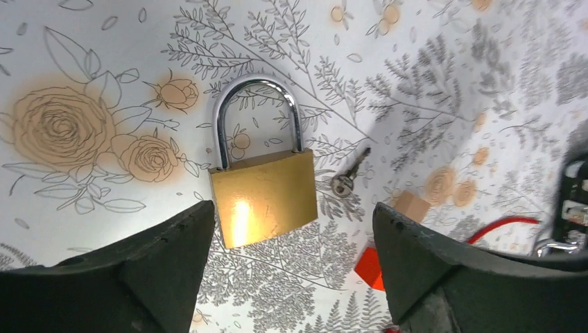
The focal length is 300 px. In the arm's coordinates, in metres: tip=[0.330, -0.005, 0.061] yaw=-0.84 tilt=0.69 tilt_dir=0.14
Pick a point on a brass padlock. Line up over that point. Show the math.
Brass padlock: pixel (262, 186)
Spot straight below the gripper: (266, 183)
Error right in the picture ~ -0.003 m
Error up in the picture ~ -0.002 m
Picture right, in the arm's axes = (cos(yaw), sin(yaw)) = (cos(-0.84), sin(-0.84)) = (0.667, -0.745)
Picture up, in the arm's axes = (-sin(yaw), cos(yaw)) = (0.745, 0.667)
Move = error right * picture right + error up * picture up = -0.003 * (0.667, -0.745) + (-0.002) * (0.745, 0.667) = (-0.003, 0.001) m
New position = tip + move = (0.330, -0.005) + (-0.003, 0.001) = (0.327, -0.004) m
Distance to move = sqrt((-0.003)**2 + 0.001**2) = 0.003 m
Already lined up (within 0.02 m)? 0.003 < 0.02, so yes
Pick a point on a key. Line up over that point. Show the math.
Key: pixel (342, 182)
Spot straight below the gripper: (266, 183)
Error right in the picture ~ 0.064 m
Error up in the picture ~ -0.013 m
Picture right, in the arm's axes = (cos(yaw), sin(yaw)) = (cos(-0.84), sin(-0.84)) = (0.667, -0.745)
Picture up, in the arm's axes = (-sin(yaw), cos(yaw)) = (0.745, 0.667)
Move = error right * picture right + error up * picture up = 0.064 * (0.667, -0.745) + (-0.013) * (0.745, 0.667) = (0.033, -0.056) m
New position = tip + move = (0.330, -0.005) + (0.033, -0.056) = (0.363, -0.061) m
Distance to move = sqrt(0.033**2 + (-0.056)**2) = 0.065 m
Already lined up (within 0.02 m)? 0.065 >= 0.02, so no
